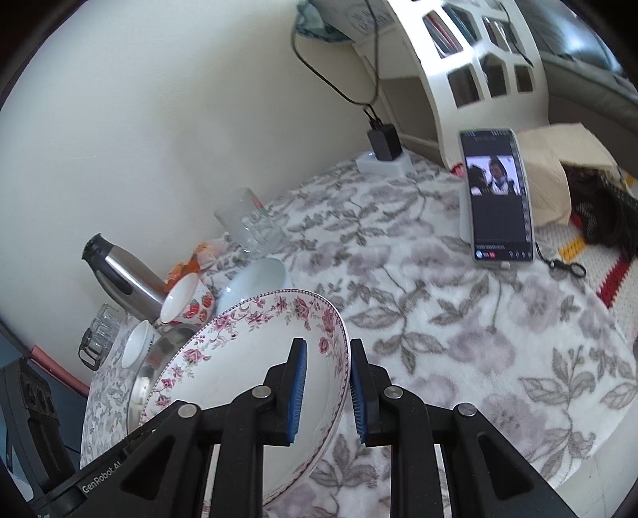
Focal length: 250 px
Estimate the real-world distance between pixel column 145, row 214 and pixel column 406, row 302. Measure in cm. Round it. Format: JSON
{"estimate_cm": 72}
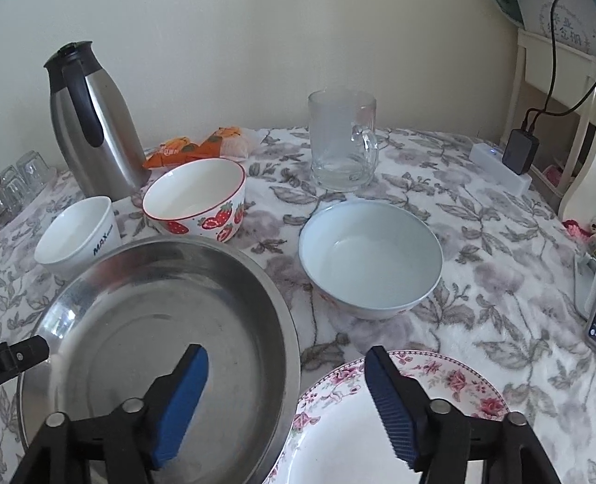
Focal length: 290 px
Estimate the real-world distance between pixel column 224, row 456 and pixel column 330, row 341. Measure in cm. Round it. Format: JSON
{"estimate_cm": 12}
